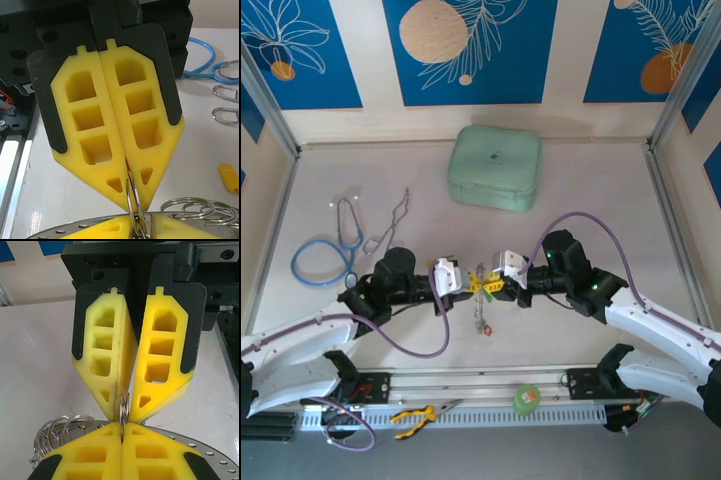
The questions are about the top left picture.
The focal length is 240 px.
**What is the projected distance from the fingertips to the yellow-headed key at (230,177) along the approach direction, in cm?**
About 19.8 centimeters, forward only.

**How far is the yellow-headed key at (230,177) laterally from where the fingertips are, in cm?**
12.0 centimeters right to line up with the yellow-headed key at (230,177).

